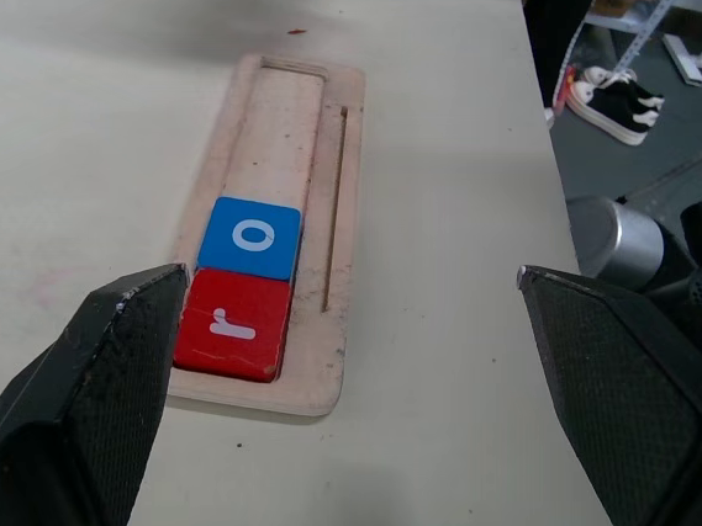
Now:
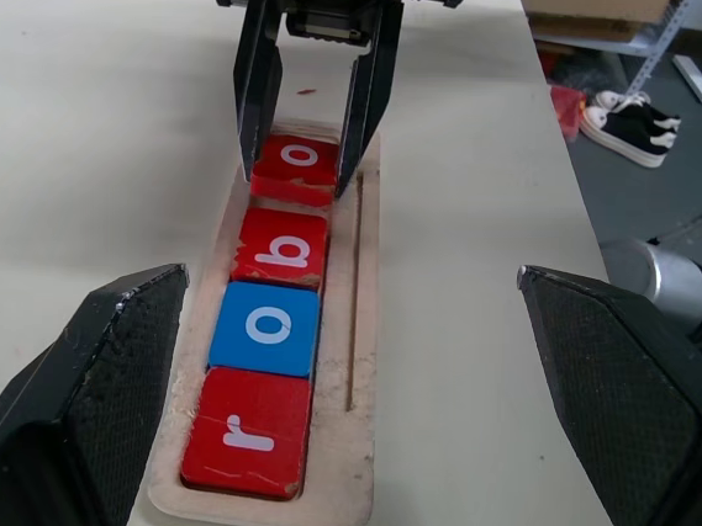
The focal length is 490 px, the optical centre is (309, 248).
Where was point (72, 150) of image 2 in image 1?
[67, 74]
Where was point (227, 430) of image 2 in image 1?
[213, 320]
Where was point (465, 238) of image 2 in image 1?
[440, 172]
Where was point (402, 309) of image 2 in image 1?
[377, 231]
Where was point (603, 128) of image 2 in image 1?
[589, 104]
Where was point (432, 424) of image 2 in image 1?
[398, 327]
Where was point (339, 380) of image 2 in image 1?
[317, 286]
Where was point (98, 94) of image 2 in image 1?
[92, 22]
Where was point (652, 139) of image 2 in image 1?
[634, 117]
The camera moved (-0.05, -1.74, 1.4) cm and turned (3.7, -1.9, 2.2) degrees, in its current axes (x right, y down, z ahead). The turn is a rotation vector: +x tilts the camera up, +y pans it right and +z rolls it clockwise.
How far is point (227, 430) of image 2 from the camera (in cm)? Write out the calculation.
Same point in image 1: (213, 320)
Lens distortion: small
Corrected for the turn = (213, 320) rotated by (-3.7, 1.9, -2.2) degrees = (232, 356)
Parallax in y = 356 - 430 = -74 px
Pixels from centre = 356 - 248 = 108 px
Depth = (focal length * move down - pixels from centre * move ahead) / parallax = (490 * (-1.74) - 108 * 1.4) / (-74) = (-852.6 - 151.2) / (-74) = -1003.8 / (-74) = 13.6 cm
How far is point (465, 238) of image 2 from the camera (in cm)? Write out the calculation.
Same point in image 1: (440, 172)
Lens distortion: small
Corrected for the turn = (440, 172) rotated by (-3.7, 1.9, -2.2) degrees = (454, 198)
Parallax in y = 198 - 238 = -40 px
Pixels from centre = 198 - 248 = -50 px
Depth = (focal length * move down - pixels from centre * move ahead) / parallax = (490 * (-1.74) - (-50) * 1.4) / (-40) = (-852.6 - (-70)) / (-40) = -782.6 / (-40) = 19.6 cm
